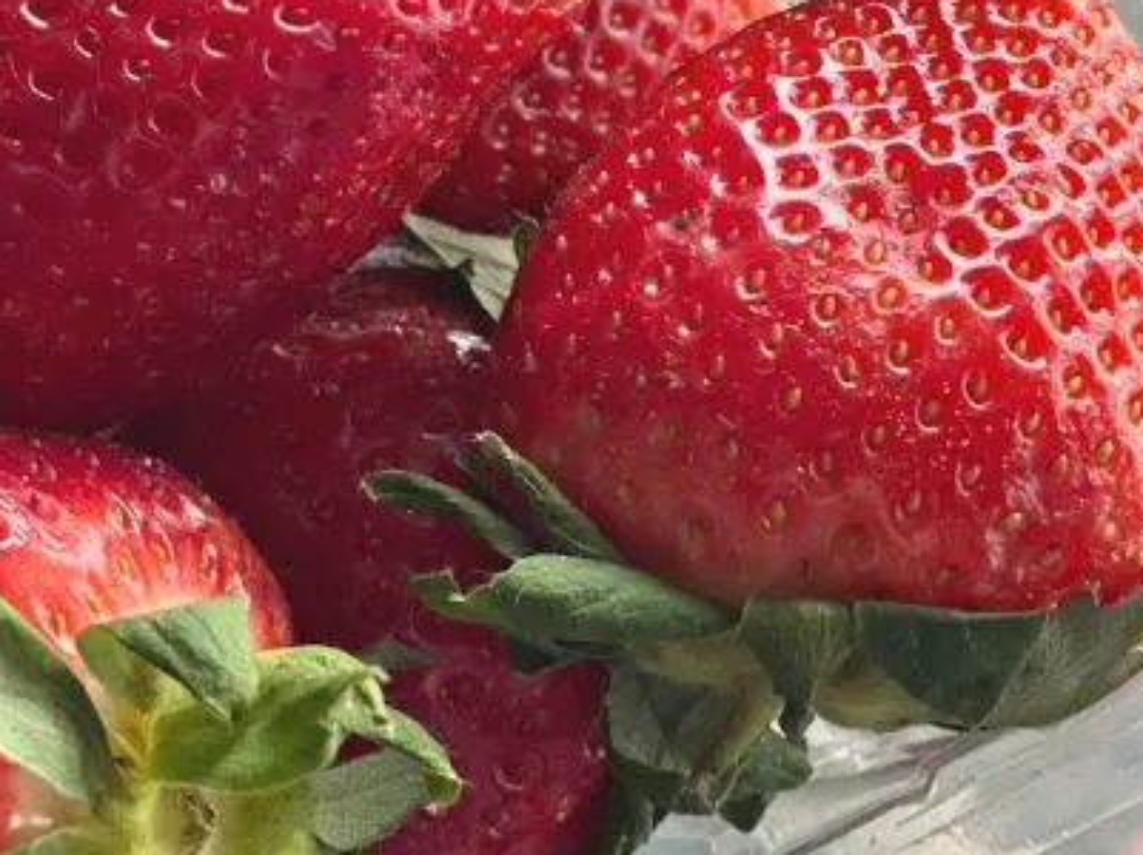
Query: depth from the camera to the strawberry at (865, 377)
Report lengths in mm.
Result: 196 mm
